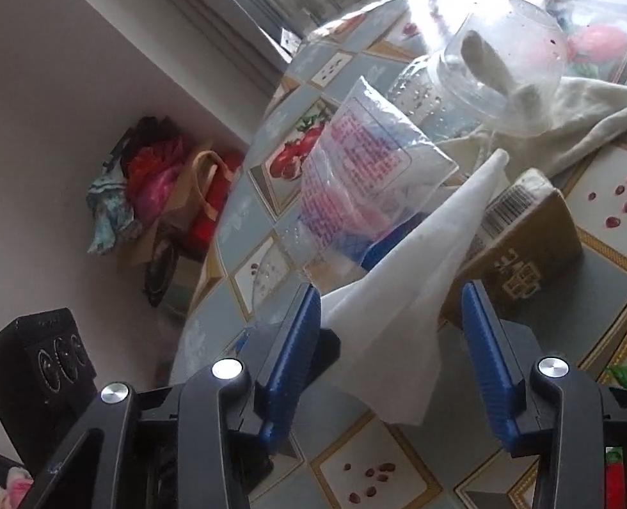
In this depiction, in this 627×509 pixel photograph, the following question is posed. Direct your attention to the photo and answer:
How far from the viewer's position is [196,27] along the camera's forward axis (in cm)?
115.8

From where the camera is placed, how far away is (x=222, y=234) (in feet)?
1.450

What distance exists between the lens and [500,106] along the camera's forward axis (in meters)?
0.184

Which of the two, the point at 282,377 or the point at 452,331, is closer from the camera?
the point at 282,377

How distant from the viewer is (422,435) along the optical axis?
0.613 ft

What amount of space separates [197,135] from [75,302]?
2.500 ft

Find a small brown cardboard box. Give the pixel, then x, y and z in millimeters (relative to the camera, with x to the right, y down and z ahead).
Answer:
[524,251], at (89, 1, 151)

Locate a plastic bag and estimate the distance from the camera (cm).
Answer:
[364, 162], 20.7 cm

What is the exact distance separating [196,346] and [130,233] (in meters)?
0.985

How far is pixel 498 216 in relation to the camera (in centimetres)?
15.0

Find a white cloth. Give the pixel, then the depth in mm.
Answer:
[594, 123], 177 mm

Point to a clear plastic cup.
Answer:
(498, 72)

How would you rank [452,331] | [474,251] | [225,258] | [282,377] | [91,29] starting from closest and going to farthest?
1. [282,377]
2. [474,251]
3. [452,331]
4. [225,258]
5. [91,29]

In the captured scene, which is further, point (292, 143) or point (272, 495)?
point (292, 143)

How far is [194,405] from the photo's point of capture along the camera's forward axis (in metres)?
0.076

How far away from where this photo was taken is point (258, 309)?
1.096 feet

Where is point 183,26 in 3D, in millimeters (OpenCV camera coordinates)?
(-476, -735, 1123)

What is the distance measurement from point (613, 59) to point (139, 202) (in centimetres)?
127.0

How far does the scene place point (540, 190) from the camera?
0.141 metres

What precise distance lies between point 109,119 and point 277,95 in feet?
3.230

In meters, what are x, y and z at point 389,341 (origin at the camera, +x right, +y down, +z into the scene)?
(0.032, 0.039, 0.171)
